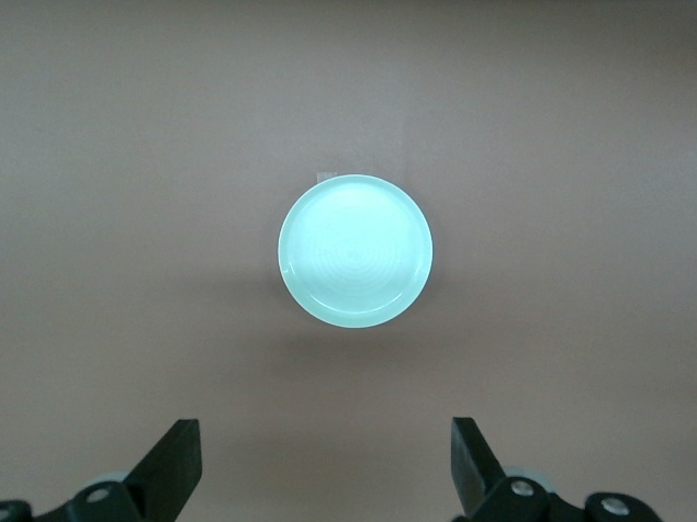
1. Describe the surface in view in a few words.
A plain, smooth grey-beige surface
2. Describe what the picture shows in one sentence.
A round mint green plate sits on a plain grey-beige surface, with two black gripper fingers visible at the bottom of the view.
3. How far does the camera sit from the green plate near [356, 250]? No need to be exact. Answer in a sentence.
The distance from the camera to the green plate near [356, 250] is 21 inches.
4. Camera distance of point [184, 434]? No need to be exact. Answer in a sentence.
Point [184, 434] is at a depth of 5 inches.
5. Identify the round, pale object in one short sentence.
It is a mint green plate.
